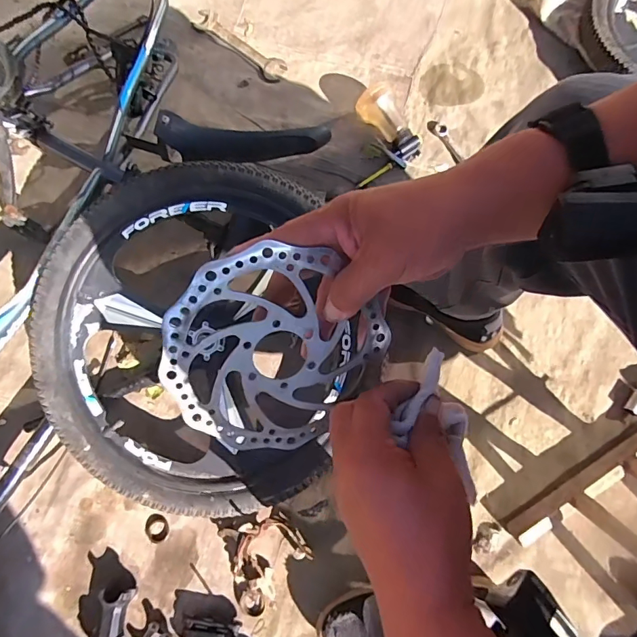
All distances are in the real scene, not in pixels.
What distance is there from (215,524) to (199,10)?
1108 millimetres

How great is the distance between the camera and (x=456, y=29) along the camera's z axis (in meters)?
0.980

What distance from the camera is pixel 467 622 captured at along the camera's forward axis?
0.227m

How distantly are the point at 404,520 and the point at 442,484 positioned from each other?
0.033m

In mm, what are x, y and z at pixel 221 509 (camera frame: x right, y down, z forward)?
(-147, 290, 672)

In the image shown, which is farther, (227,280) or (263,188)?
(263,188)

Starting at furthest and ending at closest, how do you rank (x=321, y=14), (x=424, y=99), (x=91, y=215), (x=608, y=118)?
(x=321, y=14), (x=424, y=99), (x=91, y=215), (x=608, y=118)

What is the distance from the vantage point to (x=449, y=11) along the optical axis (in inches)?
39.11

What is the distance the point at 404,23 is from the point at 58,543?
1.221 meters

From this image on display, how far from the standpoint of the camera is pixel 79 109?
3.216 ft

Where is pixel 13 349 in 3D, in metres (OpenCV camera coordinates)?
(-0.556, 0.056, 0.809)

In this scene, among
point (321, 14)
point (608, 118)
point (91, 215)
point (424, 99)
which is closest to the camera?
point (608, 118)

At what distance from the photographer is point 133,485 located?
0.666 metres

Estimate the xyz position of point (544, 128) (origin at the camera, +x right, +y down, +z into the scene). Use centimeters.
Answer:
(13.2, -11.1, 26.0)

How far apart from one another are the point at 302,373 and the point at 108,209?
500 millimetres

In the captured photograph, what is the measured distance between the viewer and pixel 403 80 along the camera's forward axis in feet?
3.093

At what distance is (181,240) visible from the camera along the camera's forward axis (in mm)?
866

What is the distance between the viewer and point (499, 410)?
0.740 metres

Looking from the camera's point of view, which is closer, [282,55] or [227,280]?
[227,280]

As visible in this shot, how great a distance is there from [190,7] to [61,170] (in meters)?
0.513

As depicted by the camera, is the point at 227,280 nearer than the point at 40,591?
Yes

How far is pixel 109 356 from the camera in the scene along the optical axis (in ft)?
2.612

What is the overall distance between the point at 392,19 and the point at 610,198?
97.2cm
